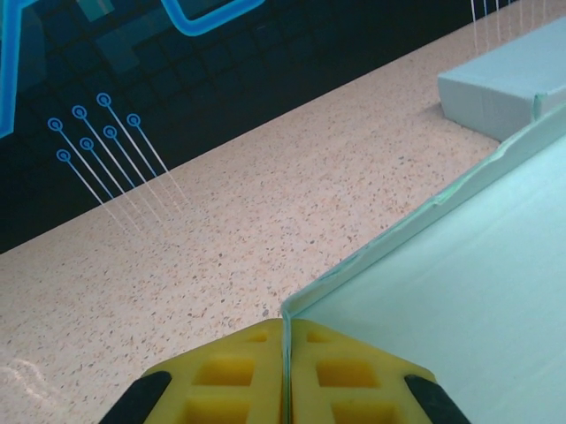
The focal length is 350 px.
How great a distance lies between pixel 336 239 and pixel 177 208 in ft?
0.714

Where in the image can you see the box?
[460,300]

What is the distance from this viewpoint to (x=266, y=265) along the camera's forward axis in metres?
0.247

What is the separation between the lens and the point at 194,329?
22.5 cm

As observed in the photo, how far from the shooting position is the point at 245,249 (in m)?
0.273

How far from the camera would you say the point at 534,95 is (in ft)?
0.674

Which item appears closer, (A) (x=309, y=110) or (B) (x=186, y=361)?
(B) (x=186, y=361)

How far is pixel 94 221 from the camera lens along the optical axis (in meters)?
0.470

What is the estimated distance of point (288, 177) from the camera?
34.0 cm

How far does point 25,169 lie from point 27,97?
0.327ft

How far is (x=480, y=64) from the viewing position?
0.273m

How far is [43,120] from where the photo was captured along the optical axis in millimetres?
449

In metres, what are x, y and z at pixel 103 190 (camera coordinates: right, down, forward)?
(-0.266, -0.031, 0.506)

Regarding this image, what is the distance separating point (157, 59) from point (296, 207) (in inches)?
11.79

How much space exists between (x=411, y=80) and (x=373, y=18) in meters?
0.124

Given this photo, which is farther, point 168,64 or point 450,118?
point 168,64

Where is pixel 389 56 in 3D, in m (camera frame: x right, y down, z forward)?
(0.155, -0.225, 0.497)

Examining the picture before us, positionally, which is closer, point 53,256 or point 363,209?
point 363,209
